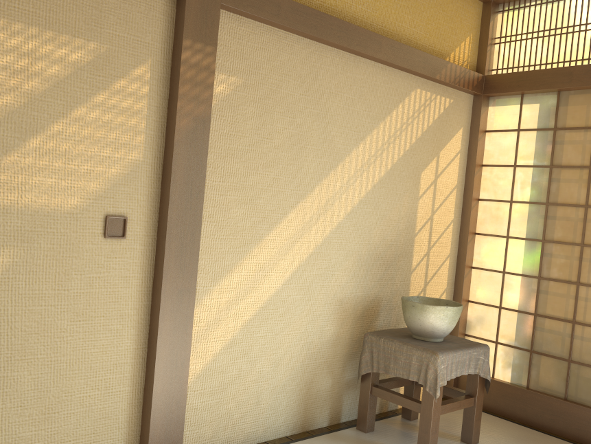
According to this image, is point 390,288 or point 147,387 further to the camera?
point 390,288

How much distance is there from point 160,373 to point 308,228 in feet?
3.83

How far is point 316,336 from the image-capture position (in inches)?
141

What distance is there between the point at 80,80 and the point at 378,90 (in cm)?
190

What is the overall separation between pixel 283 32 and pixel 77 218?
4.81 ft

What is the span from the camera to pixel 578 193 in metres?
3.98

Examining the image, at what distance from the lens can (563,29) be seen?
410 cm

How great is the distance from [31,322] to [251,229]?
3.86 feet

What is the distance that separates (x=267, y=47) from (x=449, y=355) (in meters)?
1.91

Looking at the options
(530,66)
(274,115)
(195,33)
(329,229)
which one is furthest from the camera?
(530,66)

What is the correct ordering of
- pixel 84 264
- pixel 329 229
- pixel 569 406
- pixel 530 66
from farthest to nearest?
pixel 530 66
pixel 569 406
pixel 329 229
pixel 84 264

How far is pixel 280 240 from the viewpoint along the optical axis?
3.32 meters

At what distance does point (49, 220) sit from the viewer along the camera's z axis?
2.47 m

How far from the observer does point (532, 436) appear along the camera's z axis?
12.6ft

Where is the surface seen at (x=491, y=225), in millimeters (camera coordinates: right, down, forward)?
(1407, 22, 4422)

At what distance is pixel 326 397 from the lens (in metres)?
3.68

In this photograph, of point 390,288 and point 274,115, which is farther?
point 390,288

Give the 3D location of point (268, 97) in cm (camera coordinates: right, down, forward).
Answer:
(-14, -65, 318)

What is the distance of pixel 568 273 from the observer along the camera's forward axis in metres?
4.00

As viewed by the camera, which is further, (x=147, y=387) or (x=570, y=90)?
(x=570, y=90)

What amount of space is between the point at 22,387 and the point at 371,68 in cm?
257

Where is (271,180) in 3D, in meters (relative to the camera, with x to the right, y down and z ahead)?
(-0.13, -0.22, 3.25)

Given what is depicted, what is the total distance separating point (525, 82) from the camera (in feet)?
13.7
